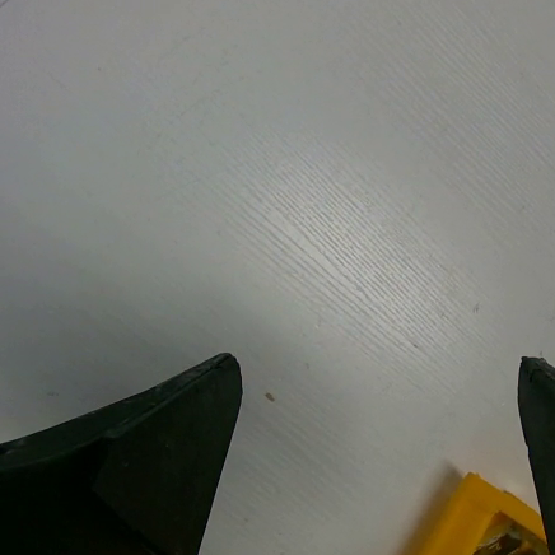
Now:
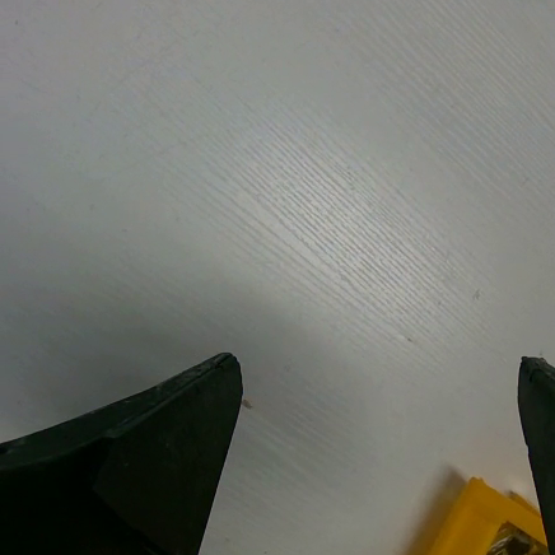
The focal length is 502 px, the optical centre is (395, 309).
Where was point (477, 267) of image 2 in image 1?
[477, 284]
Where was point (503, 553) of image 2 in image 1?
[496, 546]
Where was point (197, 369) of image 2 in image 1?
on the gripper
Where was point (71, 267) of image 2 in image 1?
[128, 270]
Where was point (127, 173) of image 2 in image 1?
[179, 192]
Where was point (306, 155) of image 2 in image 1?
[330, 182]
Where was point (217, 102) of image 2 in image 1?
[257, 135]
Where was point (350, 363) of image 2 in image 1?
[362, 364]
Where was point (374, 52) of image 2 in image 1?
[392, 96]
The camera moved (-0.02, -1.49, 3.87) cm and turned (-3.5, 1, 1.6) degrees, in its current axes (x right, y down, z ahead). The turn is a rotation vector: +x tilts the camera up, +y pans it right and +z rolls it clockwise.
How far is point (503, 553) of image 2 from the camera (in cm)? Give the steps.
In image 1: (496, 546)
Lens distortion: small
Corrected for the turn = (496, 546) rotated by (3.5, -1, -1.6) degrees = (490, 506)
Disparity in y = 506 - 553 = -47 px
Pixels from centre = 506 - 309 = 197 px
Depth = (focal length · move down - pixels from centre · move ahead) / disparity = (502 · (-1.49) - 197 · 3.87) / (-47) = (-747.98 - 762.39) / (-47) = -1510.37 / (-47) = 32.1 cm
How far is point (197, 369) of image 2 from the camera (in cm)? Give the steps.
In image 1: it moves with the camera, so can't triangulate
Depth ≈ 12.7 cm
